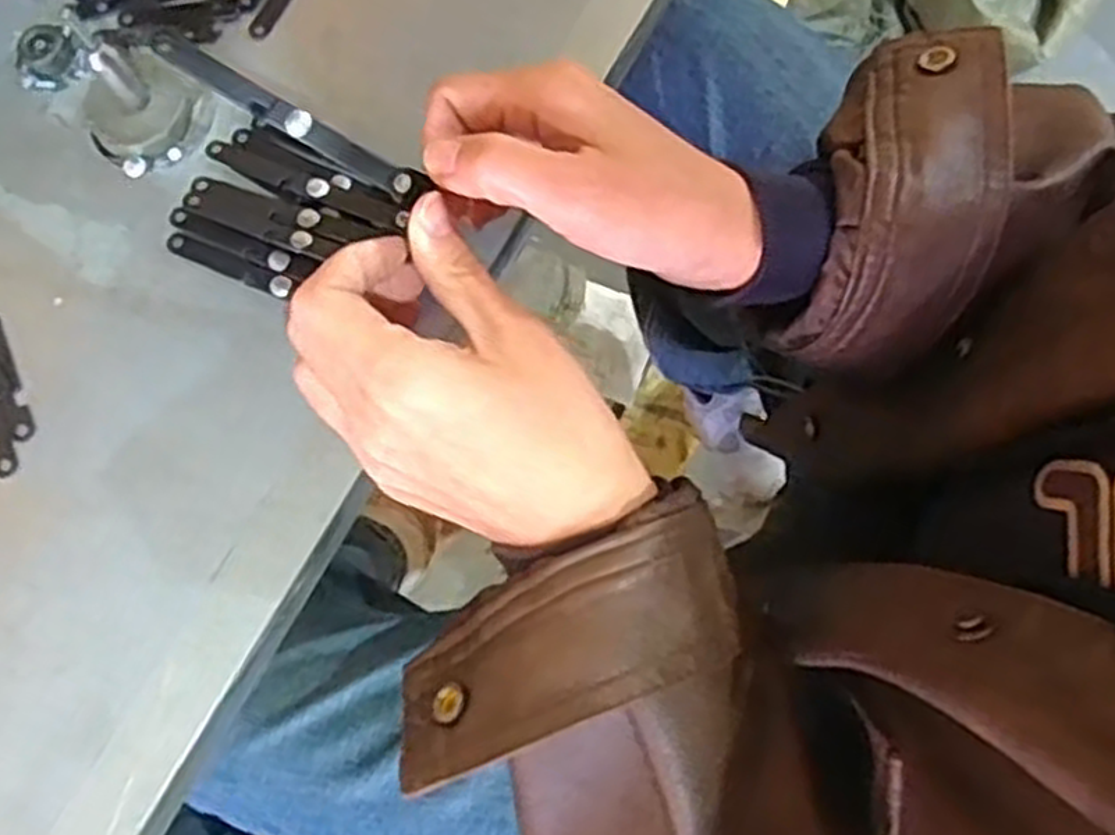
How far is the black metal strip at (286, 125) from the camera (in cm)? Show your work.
Opposite edges: (149, 41), (418, 194)
Physical size ≈ 9.6 cm
Size in pixels = √((418 − 149)² + (194 − 41)²) = 309 px
Focal length ≈ 1000 px
Distance = focal length × physical size / size in pixels = 1000 × 9.6 / 309 = 31.1 cm
